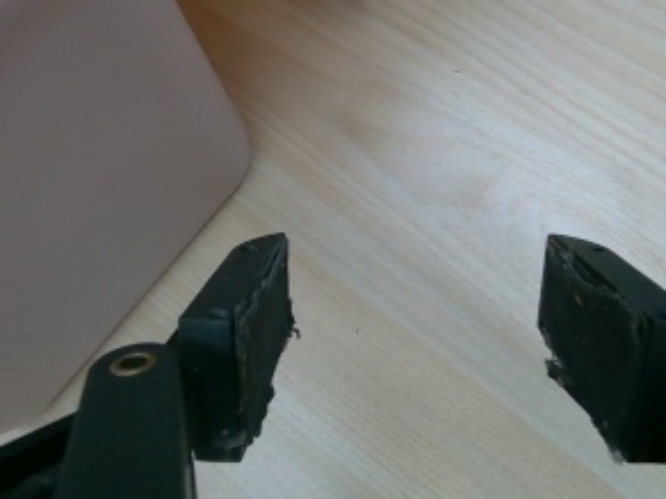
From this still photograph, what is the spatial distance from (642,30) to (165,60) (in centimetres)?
19.6

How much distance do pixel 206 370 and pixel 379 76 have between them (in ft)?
0.548

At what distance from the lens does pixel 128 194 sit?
0.144 meters

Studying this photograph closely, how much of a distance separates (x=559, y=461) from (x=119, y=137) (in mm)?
174

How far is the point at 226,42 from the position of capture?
21.9 cm

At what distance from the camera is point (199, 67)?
0.457 ft

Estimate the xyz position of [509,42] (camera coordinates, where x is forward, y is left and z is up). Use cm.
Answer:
(20.5, -7.6, 8.9)

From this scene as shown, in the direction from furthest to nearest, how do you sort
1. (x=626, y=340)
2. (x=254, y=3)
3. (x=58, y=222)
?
(x=254, y=3)
(x=58, y=222)
(x=626, y=340)

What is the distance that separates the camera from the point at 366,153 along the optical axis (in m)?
0.202

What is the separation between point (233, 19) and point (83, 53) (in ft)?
0.447

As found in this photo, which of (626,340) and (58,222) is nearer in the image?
(626,340)

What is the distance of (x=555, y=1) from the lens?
20.7 cm

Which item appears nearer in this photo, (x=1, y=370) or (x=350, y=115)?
(x=1, y=370)

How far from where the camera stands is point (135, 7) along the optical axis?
0.343 ft

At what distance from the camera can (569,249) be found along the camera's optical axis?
9.0 cm

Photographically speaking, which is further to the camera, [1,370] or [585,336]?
[1,370]

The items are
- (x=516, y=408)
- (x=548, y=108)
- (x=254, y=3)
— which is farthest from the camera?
(x=254, y=3)

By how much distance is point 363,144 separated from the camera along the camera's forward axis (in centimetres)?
20.3

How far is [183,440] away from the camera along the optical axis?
0.057 metres

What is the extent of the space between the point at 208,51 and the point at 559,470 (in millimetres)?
218

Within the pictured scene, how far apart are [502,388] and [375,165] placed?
0.325ft

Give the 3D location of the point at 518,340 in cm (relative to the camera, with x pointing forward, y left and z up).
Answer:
(18.1, -7.0, -3.4)

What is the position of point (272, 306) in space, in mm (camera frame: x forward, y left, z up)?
(90, 11, -10)
